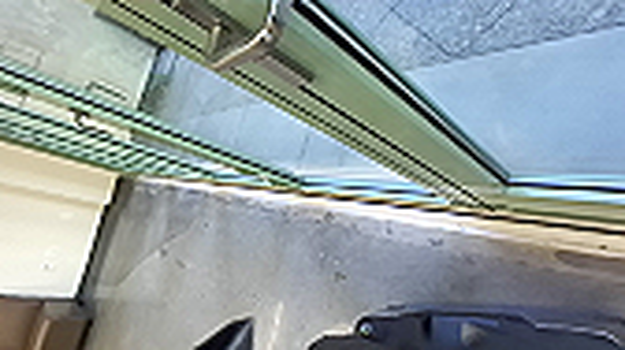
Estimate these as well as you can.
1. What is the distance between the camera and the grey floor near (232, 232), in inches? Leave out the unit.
87.1
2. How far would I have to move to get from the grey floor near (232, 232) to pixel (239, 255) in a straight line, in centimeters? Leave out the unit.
19.8
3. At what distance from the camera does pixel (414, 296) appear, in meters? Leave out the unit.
1.216
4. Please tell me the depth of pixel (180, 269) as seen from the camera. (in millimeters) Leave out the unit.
2574
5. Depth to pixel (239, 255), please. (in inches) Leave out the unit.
81.5
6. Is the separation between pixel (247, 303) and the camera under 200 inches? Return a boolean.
true
